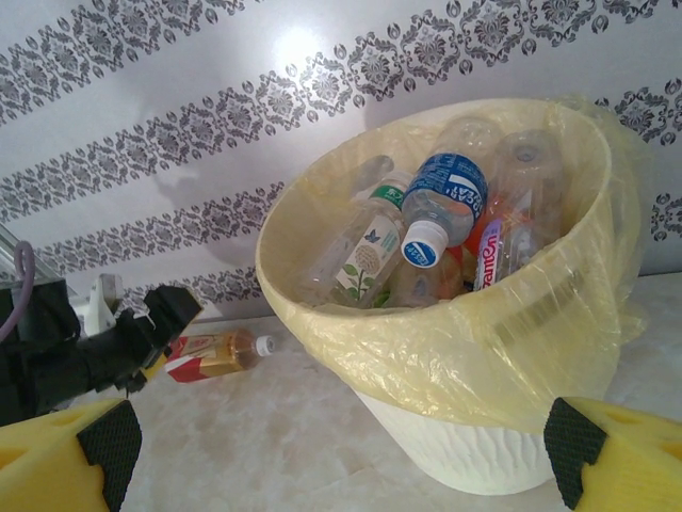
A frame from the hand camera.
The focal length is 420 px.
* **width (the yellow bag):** 0.26 m
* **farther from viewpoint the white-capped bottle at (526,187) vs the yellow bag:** The white-capped bottle
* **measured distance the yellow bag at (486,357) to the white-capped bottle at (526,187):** 0.19 m
